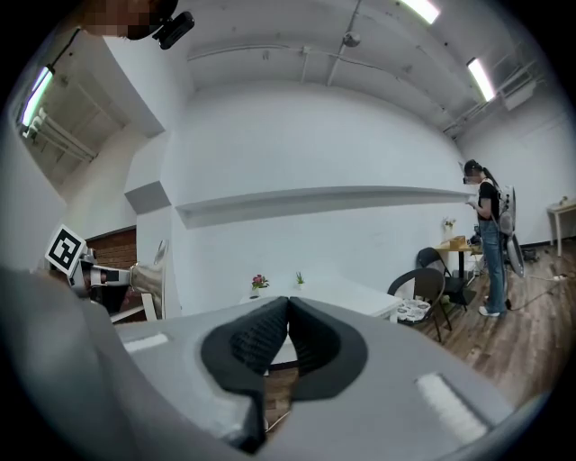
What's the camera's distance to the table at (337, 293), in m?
Maybe 0.770 m.
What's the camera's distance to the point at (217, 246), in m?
Maybe 1.003 m.
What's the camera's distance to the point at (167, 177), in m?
Maybe 0.775 m.
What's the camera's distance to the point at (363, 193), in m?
Maybe 1.230 m.
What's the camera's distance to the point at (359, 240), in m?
Maybe 1.155 m.
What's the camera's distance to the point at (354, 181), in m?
Maybe 1.045 m.
